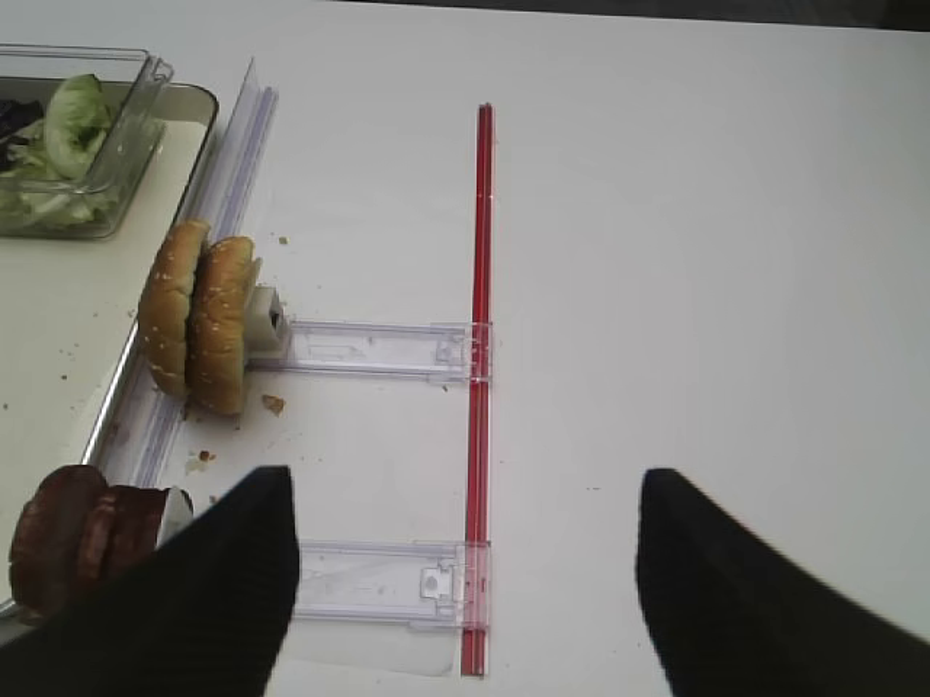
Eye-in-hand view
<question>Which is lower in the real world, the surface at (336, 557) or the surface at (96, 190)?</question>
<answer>surface at (336, 557)</answer>
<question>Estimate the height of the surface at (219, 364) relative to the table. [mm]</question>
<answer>59</answer>
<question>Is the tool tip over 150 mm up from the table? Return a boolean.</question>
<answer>true</answer>
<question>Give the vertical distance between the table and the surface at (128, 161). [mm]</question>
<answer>21</answer>
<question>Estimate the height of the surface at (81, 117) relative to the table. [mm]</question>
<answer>39</answer>
